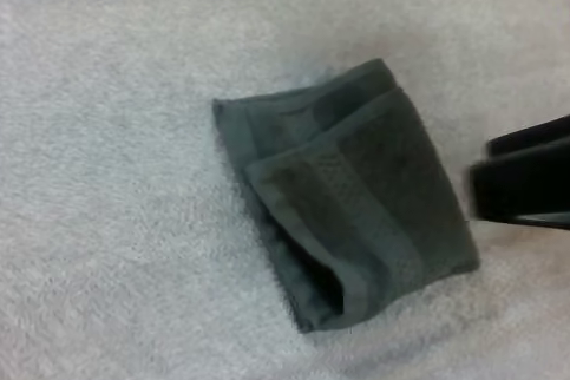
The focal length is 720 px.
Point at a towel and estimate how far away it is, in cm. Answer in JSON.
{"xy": [354, 210], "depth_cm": 46.1}
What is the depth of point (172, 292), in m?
0.400
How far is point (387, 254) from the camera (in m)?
0.469
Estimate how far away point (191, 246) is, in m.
0.414
